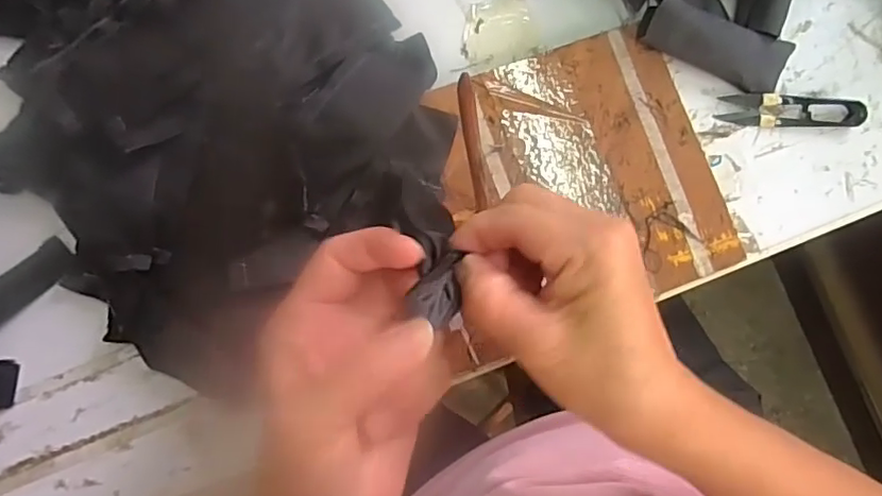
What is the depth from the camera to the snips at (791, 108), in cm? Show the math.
Edges: (716, 115), (868, 117)
Real size across the view ≈ 10.5 cm
Size in the image = √((868 − 716)² + (117 − 115)²) = 152 px
Focal length ≈ 600 px
Distance = focal length × real size ÷ size in the image = 600 × 10.5 ÷ 152 = 41.4 cm
